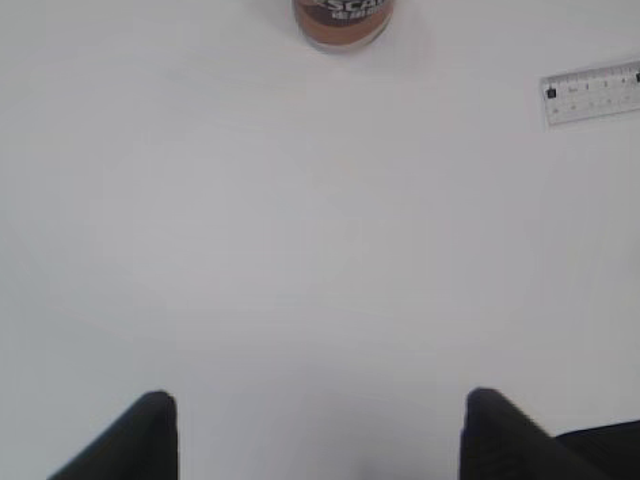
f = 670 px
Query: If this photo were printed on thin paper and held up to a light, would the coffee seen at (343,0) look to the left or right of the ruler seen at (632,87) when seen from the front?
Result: left
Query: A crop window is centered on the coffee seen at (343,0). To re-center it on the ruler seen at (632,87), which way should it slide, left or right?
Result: right
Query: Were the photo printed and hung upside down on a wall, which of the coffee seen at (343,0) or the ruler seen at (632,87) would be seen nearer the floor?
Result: the coffee
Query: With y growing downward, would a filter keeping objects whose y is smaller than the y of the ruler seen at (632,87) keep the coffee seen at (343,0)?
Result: yes
